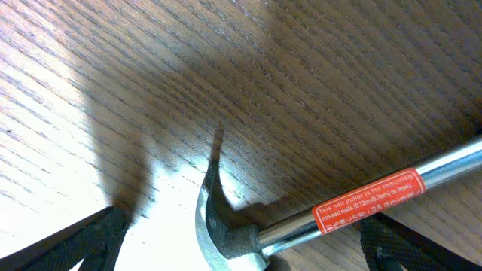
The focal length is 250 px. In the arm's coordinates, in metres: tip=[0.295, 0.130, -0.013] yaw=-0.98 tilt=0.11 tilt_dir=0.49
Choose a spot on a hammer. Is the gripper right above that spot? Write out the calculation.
Hammer: at (238, 248)
Where the gripper would land: (240, 222)
Gap right in the picture: about -0.002 m
Gap up in the picture: about -0.002 m
Picture right, in the arm's axes = (cos(yaw), sin(yaw)) = (cos(-0.98), sin(-0.98)) = (0.557, -0.830)
Picture up, in the arm's axes = (-sin(yaw), cos(yaw)) = (0.830, 0.557)
Move = gap right * picture right + gap up * picture up = -0.002 * (0.557, -0.830) + (-0.002) * (0.830, 0.557) = (-0.003, 0.001) m
New position = tip + move = (0.295, 0.130) + (-0.003, 0.001) = (0.292, 0.131) m
Distance to move = sqrt((-0.003)^2 + 0.001^2) = 0.003 m
Lined up (within 0.02 m)? 0.003 < 0.02, so yes
